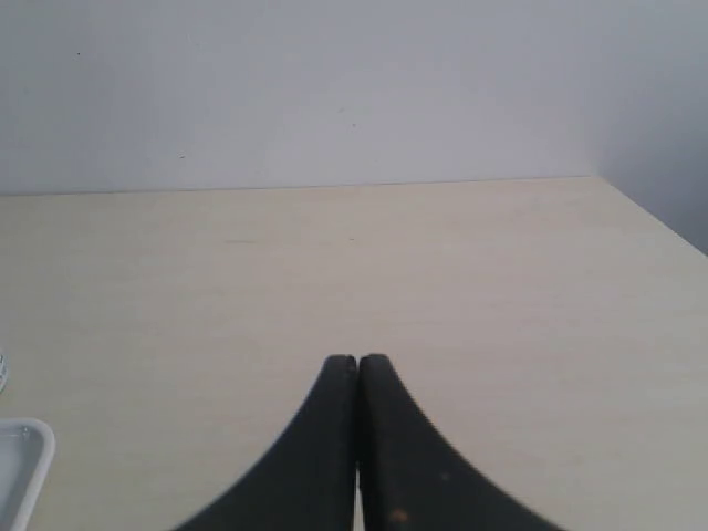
Gripper-view vertical move to the tray at <24, 470>	down
required lateral move for the tray at <24, 470>	left
the tray at <24, 470> depth along approach from the fingertips (cm)	15.5
